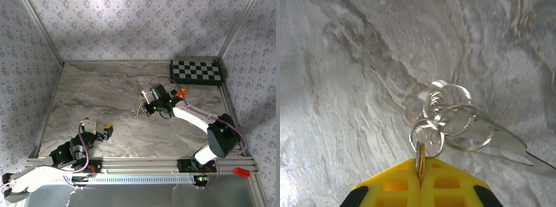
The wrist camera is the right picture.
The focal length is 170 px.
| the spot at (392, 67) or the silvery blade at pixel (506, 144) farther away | spot at (392, 67) |
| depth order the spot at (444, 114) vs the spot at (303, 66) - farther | spot at (303, 66) |
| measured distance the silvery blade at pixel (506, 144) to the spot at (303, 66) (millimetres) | 323 |
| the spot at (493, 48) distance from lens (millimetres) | 214 |
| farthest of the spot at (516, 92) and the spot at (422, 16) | spot at (422, 16) |
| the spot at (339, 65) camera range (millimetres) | 263 |
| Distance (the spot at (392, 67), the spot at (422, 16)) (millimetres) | 89 |
